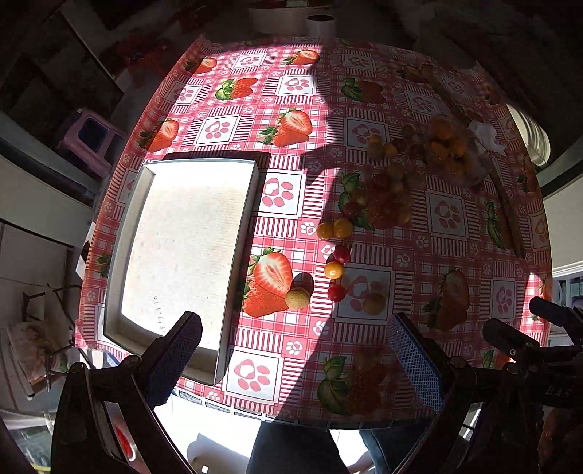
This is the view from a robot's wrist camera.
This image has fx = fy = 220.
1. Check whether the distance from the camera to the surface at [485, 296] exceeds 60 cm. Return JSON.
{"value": false}
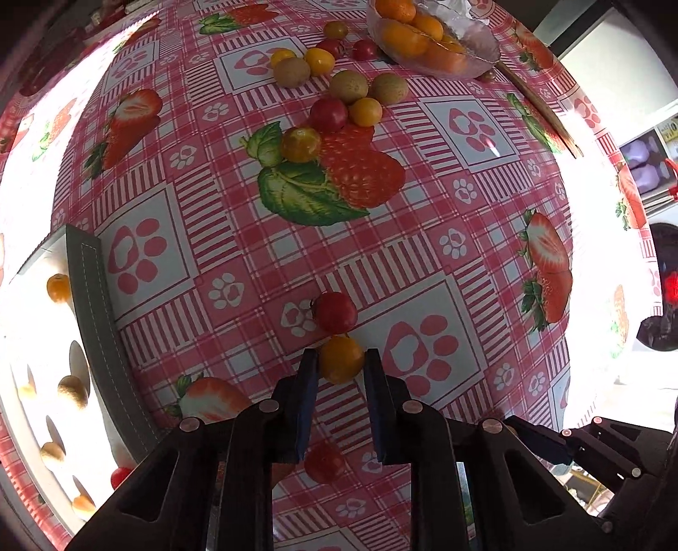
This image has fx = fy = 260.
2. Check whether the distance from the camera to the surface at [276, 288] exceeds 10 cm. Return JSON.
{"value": true}
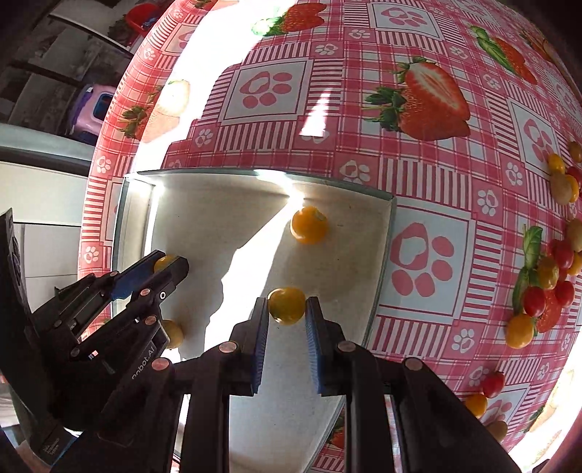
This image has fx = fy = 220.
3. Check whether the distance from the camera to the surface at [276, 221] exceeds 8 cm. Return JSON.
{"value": true}
